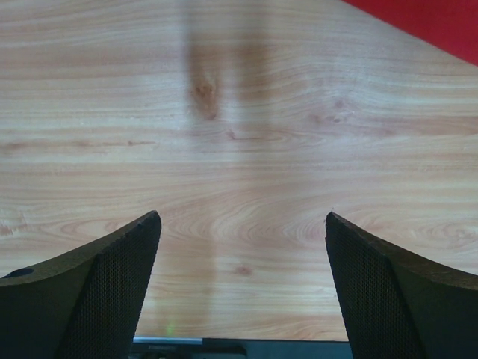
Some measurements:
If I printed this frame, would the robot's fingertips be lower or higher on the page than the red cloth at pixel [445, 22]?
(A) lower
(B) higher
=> A
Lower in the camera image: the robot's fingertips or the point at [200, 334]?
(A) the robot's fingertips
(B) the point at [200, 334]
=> B
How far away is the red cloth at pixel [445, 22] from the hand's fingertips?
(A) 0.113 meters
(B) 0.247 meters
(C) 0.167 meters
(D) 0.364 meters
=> C
